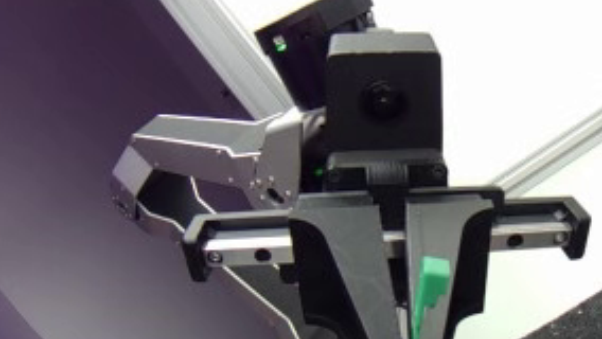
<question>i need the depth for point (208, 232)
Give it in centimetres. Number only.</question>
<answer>19.8</answer>
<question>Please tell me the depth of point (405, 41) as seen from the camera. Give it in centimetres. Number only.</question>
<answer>18.2</answer>
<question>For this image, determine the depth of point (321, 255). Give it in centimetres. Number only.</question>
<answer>16.8</answer>
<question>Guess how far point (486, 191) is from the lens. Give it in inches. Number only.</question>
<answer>7.1</answer>
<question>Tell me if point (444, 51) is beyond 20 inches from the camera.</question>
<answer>yes</answer>
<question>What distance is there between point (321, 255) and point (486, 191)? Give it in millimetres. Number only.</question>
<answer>70</answer>
